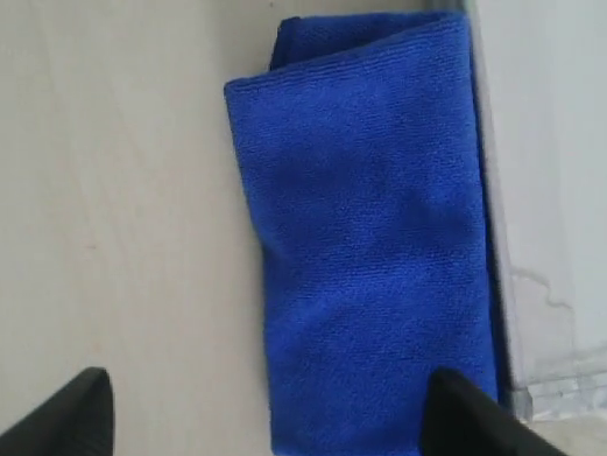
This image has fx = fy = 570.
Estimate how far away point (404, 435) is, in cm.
19.9
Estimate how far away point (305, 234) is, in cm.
20.2
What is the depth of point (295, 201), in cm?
20.5
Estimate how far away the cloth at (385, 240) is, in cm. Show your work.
Real size ~ 8.0 cm
Edge pixels: (262, 254), (487, 229)
Size in the image = sqrt((487 - 262)**2 + (254 - 229)**2) = 226 px
Distance from the camera = focal length * real size / size in the image = 570 * 8.0 / 226 = 20.2 cm
